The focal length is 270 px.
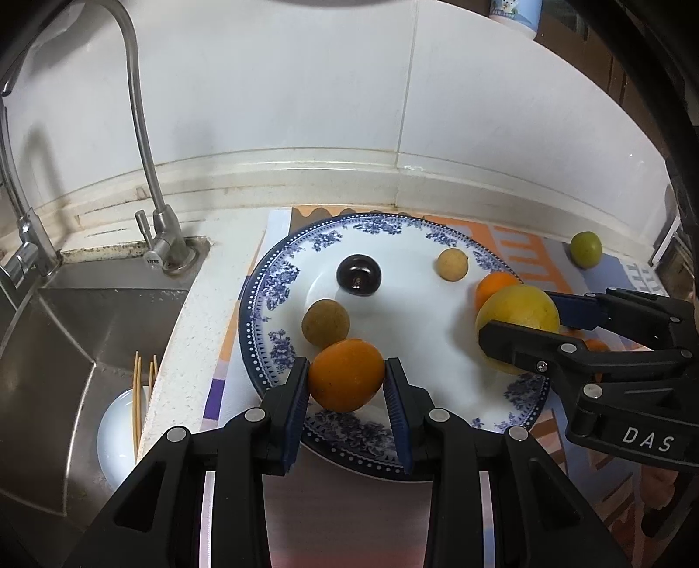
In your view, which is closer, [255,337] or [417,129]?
[255,337]

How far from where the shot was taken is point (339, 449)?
0.11 meters

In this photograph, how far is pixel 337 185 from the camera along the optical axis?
26.4cm

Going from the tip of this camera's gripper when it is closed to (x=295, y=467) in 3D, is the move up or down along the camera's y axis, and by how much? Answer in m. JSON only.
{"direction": "down", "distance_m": 0.048}

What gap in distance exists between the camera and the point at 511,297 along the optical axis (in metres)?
0.12

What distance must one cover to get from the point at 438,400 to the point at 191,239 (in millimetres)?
258

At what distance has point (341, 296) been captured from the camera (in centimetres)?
18.4

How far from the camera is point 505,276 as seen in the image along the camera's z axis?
0.16 m

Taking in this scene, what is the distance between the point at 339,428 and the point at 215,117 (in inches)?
11.55

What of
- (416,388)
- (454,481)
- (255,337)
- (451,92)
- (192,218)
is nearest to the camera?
(454,481)

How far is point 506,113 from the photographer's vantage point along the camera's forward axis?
205mm

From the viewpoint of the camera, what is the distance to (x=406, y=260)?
0.21 meters

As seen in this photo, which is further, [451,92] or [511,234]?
[511,234]

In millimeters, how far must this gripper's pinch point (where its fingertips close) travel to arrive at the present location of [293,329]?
45

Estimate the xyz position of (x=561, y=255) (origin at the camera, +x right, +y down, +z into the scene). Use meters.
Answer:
(0.274, -0.053, 0.260)

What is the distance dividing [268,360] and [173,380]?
0.220ft

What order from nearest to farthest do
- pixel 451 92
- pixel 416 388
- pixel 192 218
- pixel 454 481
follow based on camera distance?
1. pixel 454 481
2. pixel 416 388
3. pixel 451 92
4. pixel 192 218

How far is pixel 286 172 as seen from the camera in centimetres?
25.1

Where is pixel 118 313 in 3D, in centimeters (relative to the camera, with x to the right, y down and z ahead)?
(-21.1, 1.5, 18.2)

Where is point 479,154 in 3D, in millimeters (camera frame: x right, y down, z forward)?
(151, -162, 247)

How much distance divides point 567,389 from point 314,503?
11.6 cm

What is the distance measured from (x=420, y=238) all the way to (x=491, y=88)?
19.1 centimetres

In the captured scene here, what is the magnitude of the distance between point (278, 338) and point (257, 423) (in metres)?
0.08

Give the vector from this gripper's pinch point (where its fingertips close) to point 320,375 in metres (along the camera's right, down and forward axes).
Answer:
(-0.011, -0.003, -0.025)

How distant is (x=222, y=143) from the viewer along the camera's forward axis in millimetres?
230

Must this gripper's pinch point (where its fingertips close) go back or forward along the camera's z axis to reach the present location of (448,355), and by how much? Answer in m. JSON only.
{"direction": "forward", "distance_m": 0.028}

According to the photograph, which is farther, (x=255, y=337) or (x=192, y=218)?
(x=192, y=218)
